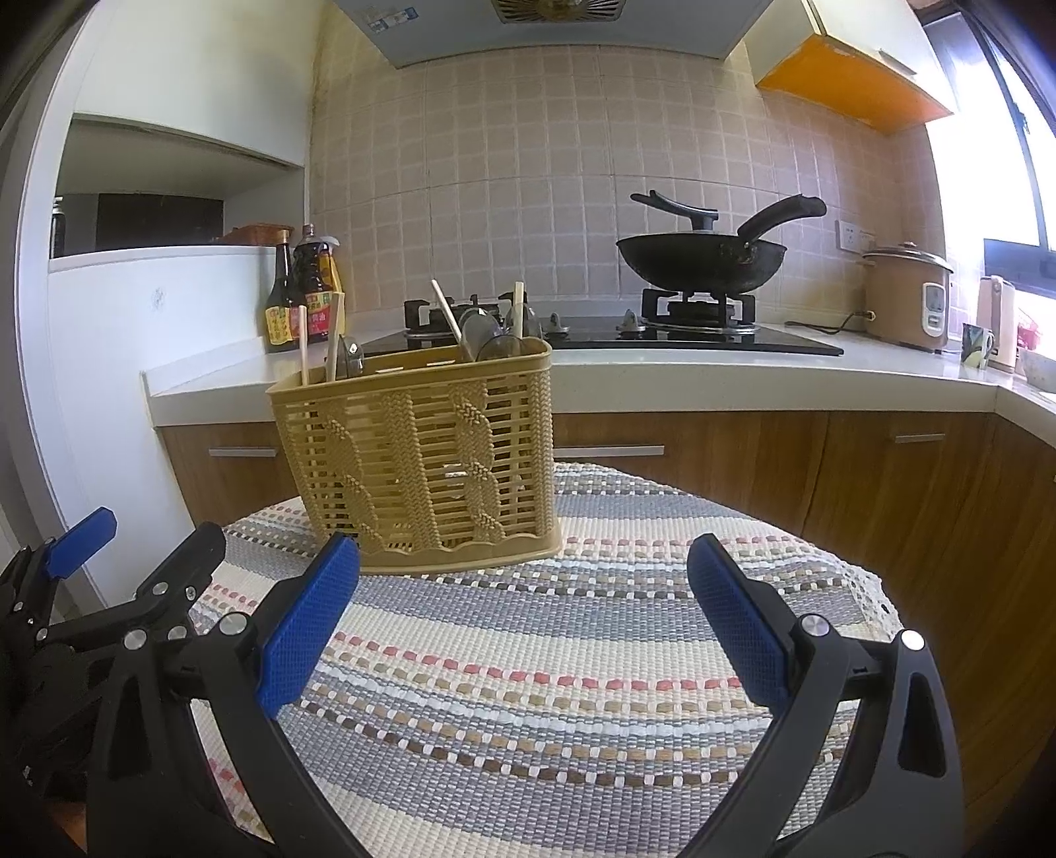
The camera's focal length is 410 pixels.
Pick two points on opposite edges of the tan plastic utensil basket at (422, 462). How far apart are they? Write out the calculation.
Physical size ~ 16.5 cm
Edge pixels: (407, 352), (437, 573)
Apparent size = sqrt((437 - 407)**2 + (573 - 352)**2) = 223 px
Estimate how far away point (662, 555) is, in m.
0.27
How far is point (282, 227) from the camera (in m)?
0.81
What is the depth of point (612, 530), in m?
0.31
